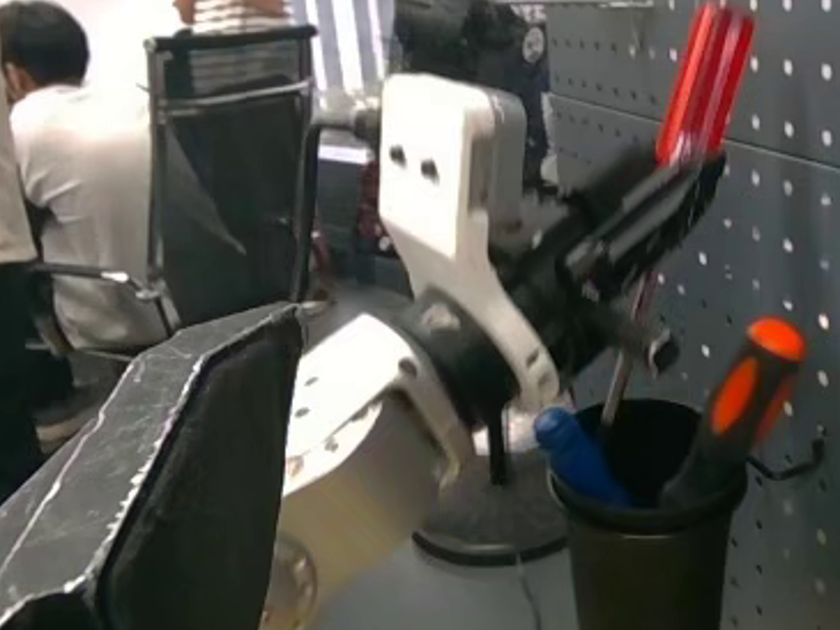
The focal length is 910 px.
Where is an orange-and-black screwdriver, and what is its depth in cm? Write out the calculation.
Pixel: (753, 394)
Opposite edges: (690, 505), (790, 326)
Size in pixels = √((790 - 690)² + (505 - 326)²) = 205 px
True size ≈ 8.5 cm
Depth = focal length × true size / size in pixels = 910 × 8.5 / 205 = 37.7 cm
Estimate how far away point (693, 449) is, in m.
0.38
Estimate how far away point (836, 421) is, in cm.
37.7
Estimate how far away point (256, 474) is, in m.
0.09
